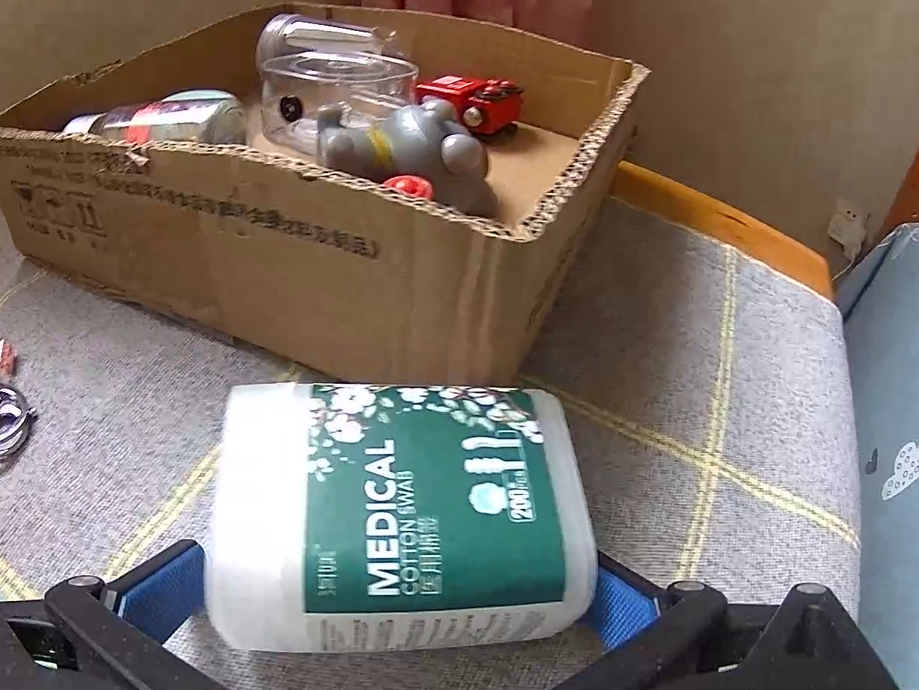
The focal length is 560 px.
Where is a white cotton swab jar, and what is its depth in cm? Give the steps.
Location: (377, 516)
Edges: (213, 518), (588, 518)
Apparent span = 588 - 213 = 375 px
Real span: about 8.1 cm
Depth = focal length * real span / apparent span = 560 * 8.1 / 375 = 12.1 cm
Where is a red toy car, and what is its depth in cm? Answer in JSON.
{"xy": [490, 105], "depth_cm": 26.2}
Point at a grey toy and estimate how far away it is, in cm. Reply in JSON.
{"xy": [422, 139], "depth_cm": 19.2}
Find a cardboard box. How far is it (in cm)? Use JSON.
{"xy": [326, 268], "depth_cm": 14.7}
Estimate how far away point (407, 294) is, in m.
0.14
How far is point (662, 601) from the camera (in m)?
0.09
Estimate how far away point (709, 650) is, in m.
0.08
